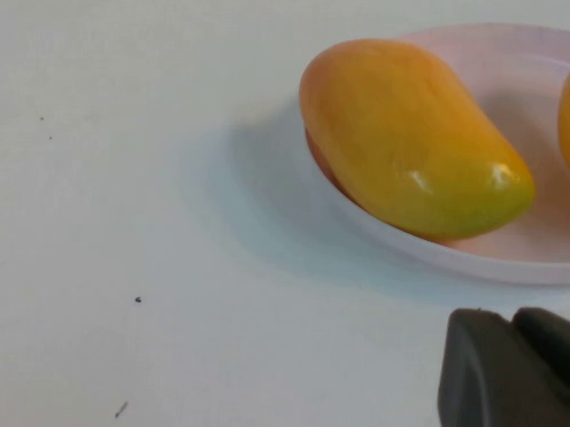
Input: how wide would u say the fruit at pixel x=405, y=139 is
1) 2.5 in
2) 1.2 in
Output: 1
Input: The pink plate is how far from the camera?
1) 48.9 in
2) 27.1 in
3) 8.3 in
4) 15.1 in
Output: 4
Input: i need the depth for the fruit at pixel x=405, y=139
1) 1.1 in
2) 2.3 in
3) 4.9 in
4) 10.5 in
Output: 4
